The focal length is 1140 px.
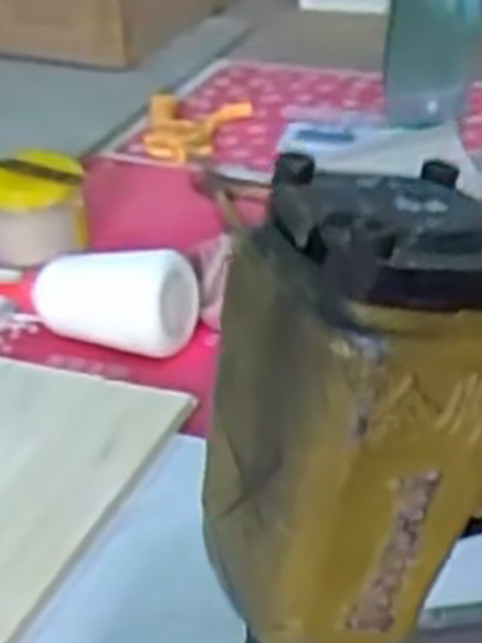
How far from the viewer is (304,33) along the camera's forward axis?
1443 mm

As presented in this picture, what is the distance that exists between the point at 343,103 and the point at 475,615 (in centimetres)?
86.2

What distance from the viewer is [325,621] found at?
249 millimetres

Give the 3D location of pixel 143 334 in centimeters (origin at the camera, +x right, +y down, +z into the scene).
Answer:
(-6.3, 0.9, 73.5)

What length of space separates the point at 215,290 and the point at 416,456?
523 millimetres

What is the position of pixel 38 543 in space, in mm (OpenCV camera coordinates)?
(-97, 105, 532)

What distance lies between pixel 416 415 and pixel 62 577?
325 millimetres

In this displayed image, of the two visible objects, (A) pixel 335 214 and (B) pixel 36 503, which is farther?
(B) pixel 36 503

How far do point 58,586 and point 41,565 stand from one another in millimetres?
18

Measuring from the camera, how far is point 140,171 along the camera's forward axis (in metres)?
0.99

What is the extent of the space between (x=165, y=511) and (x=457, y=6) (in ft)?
2.36

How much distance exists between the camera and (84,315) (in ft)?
2.45

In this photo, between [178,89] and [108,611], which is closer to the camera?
[108,611]

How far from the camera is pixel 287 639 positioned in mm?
253

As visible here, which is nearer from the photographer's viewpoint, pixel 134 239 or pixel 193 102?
pixel 134 239

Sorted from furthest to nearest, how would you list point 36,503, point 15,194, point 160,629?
1. point 15,194
2. point 36,503
3. point 160,629

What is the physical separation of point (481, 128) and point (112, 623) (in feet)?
2.38

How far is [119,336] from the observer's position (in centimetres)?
74.0

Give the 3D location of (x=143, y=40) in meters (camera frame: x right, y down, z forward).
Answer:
(-0.110, -0.310, 1.336)

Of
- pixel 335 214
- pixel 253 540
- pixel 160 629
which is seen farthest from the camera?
pixel 160 629

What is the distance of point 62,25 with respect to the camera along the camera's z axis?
1.20 meters

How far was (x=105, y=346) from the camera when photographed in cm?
73.1

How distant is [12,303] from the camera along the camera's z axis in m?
0.78
